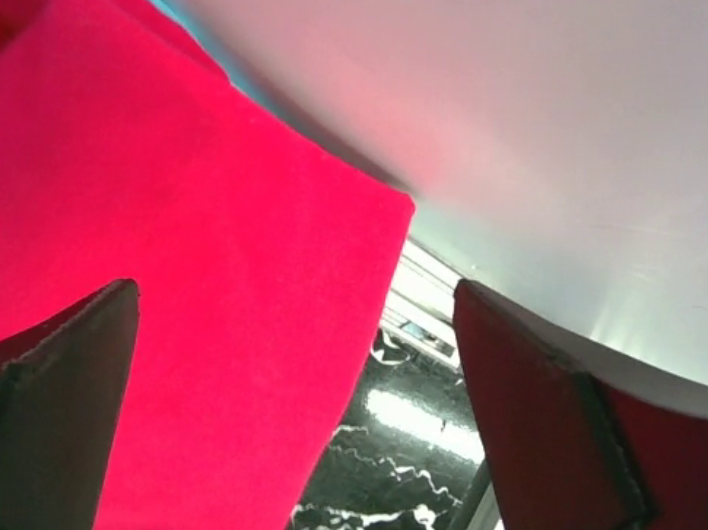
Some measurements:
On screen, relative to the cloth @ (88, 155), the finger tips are lower.
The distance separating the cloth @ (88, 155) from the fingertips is 9.9 centimetres.
